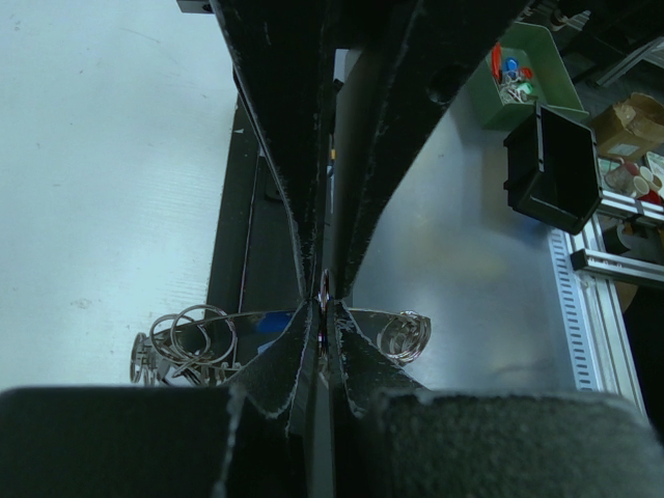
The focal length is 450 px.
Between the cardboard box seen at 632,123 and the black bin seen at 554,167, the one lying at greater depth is the cardboard box.
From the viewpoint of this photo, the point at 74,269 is forty-four centimetres away.
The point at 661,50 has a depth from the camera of two hundred seventy-four centimetres.
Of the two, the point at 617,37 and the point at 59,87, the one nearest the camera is the point at 59,87.
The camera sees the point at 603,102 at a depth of two hundred seventy centimetres.
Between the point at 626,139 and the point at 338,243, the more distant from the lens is the point at 626,139.
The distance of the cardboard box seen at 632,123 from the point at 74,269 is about two hundred seventy-two centimetres.
